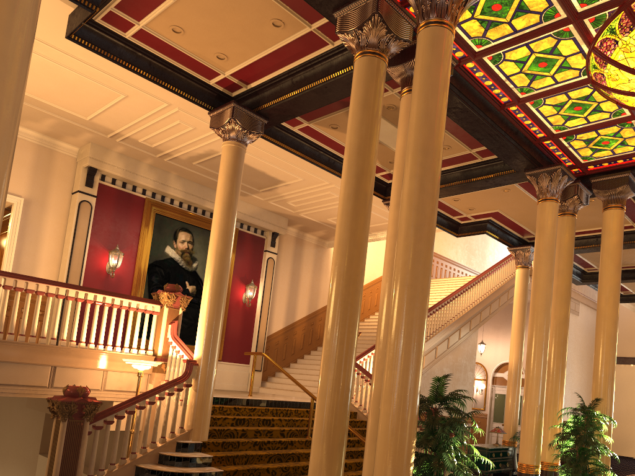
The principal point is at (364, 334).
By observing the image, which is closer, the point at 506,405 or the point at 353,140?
the point at 353,140

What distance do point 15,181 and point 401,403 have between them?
9798 mm

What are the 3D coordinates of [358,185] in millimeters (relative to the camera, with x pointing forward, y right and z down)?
(5468, -34, -1506)

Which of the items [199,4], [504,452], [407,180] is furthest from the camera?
[504,452]

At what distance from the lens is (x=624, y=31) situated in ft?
19.2

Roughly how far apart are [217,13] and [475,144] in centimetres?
463

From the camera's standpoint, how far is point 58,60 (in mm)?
8022

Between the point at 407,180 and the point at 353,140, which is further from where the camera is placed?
the point at 353,140

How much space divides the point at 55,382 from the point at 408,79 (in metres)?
6.13

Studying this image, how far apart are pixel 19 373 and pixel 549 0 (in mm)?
7829

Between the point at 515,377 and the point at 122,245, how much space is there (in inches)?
386

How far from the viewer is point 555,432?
9.38 metres

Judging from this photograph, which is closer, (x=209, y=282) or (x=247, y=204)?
(x=209, y=282)

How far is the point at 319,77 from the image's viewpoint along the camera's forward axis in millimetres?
7272

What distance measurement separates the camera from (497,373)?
69.6 feet

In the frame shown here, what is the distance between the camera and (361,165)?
5489 millimetres

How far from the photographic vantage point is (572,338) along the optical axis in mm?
22129

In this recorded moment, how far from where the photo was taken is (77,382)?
7.75m

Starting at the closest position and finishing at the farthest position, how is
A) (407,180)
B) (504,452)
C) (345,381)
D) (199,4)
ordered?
(407,180)
(345,381)
(199,4)
(504,452)

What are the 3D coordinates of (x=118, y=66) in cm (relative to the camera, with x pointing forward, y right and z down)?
(803, -365, -399)

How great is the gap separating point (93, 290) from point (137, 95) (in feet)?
11.2

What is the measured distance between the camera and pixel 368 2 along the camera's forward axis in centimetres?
550

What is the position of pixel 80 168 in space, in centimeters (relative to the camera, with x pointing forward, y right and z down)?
(1111, -581, -340)
